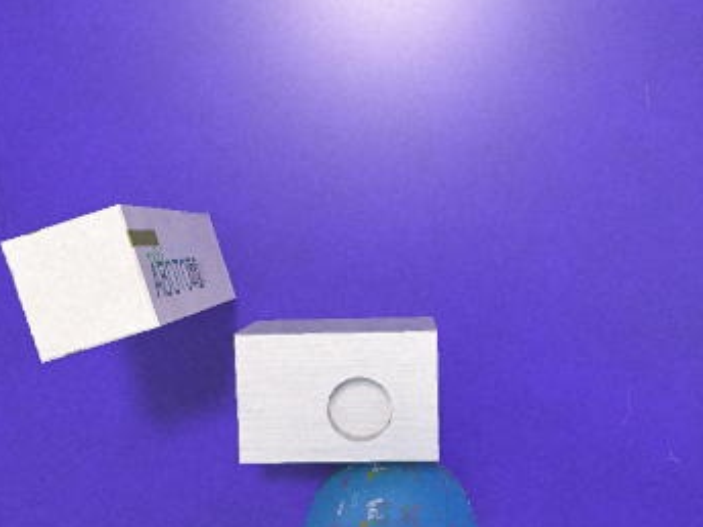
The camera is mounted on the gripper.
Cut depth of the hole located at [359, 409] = 10 millimetres
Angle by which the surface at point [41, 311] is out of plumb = 90°
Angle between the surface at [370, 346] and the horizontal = 0°
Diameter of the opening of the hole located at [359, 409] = 22 millimetres
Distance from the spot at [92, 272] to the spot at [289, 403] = 90 millimetres
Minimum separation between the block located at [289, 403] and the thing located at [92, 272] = 12 millimetres
